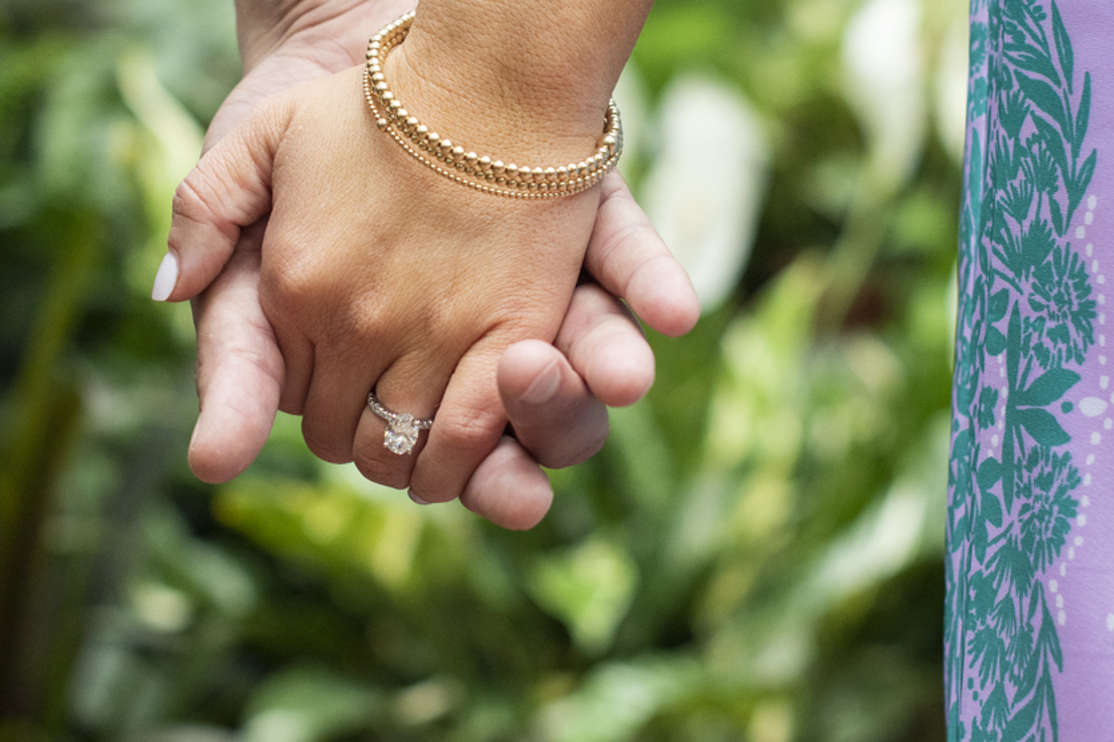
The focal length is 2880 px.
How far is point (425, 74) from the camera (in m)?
0.654
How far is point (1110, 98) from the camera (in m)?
0.576
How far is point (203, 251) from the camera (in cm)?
69.8
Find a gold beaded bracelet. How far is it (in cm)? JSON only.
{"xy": [472, 159], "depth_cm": 64.8}
